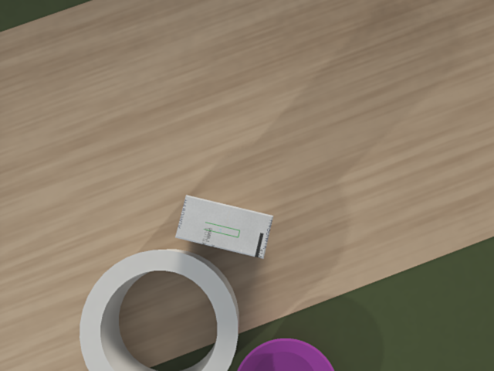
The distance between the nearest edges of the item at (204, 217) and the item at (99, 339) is 9mm.
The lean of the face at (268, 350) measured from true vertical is 35 degrees.
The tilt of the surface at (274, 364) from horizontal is 0 degrees.
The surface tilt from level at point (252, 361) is 57 degrees.
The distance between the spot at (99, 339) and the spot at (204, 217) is 108mm.
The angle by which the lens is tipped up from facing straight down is 7 degrees.
